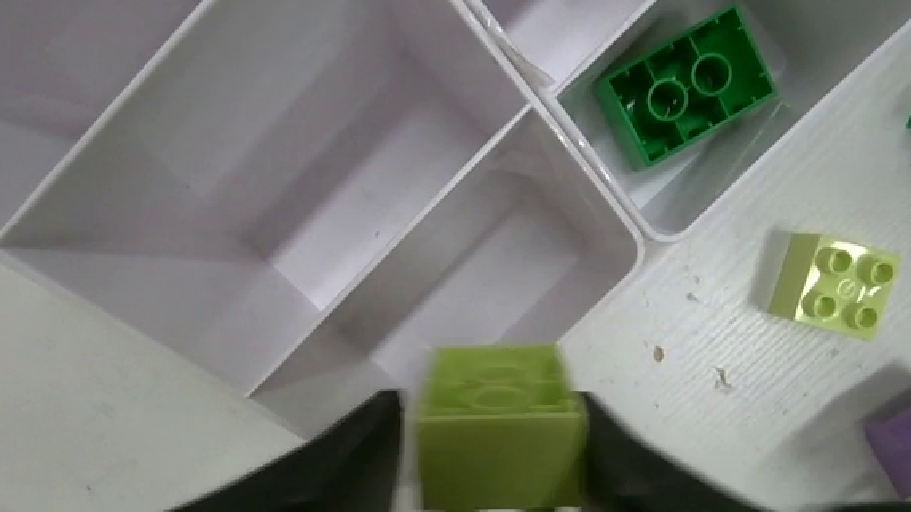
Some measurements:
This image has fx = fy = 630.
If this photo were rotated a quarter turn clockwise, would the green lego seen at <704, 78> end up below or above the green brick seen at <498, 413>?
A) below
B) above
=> A
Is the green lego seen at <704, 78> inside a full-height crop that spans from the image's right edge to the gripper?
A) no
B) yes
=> B
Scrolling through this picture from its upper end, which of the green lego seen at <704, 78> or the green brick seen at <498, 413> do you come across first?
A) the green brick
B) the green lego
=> B
